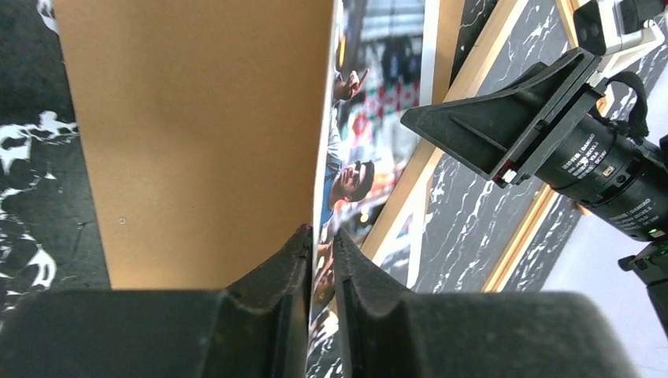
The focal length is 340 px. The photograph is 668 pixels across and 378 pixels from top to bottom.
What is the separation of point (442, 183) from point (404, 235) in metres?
0.077

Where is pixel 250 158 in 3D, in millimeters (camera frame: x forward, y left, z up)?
(247, 56, 24)

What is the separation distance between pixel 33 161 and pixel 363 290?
0.656 ft

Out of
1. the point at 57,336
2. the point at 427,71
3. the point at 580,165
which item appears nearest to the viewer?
the point at 57,336

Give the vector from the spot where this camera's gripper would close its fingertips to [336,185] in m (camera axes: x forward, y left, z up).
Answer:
(0.142, -0.010, 0.024)

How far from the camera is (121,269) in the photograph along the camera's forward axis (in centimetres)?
22.5

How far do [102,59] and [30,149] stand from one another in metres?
0.061

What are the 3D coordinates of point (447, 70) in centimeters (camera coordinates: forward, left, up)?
(32.9, -11.6, 11.8)

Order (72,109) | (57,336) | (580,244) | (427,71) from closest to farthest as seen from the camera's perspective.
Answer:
1. (57,336)
2. (72,109)
3. (427,71)
4. (580,244)

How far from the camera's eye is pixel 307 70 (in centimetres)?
24.7

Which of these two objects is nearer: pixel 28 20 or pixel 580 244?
pixel 28 20

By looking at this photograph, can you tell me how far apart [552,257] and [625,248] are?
0.446ft

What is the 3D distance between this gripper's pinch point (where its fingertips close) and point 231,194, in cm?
12.1

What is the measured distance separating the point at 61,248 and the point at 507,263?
598 millimetres

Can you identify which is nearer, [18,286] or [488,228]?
[18,286]

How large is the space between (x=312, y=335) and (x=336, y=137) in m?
0.209

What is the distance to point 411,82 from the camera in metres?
0.305

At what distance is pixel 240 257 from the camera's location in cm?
27.3

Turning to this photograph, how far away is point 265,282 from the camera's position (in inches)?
3.33

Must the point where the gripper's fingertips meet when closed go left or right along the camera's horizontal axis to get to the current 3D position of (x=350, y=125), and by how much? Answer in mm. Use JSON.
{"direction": "right", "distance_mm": 21}

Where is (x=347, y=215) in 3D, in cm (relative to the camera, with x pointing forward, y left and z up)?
(31.4, -1.8, -2.1)

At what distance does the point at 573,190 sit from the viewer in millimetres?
252

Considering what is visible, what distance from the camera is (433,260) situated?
0.439 metres

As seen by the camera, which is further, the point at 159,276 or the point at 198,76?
the point at 159,276

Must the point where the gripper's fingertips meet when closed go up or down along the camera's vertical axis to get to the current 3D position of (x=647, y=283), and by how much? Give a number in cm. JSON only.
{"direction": "down", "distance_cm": 4.6}

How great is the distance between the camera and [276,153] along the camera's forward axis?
10.12 inches

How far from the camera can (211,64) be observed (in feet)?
0.689
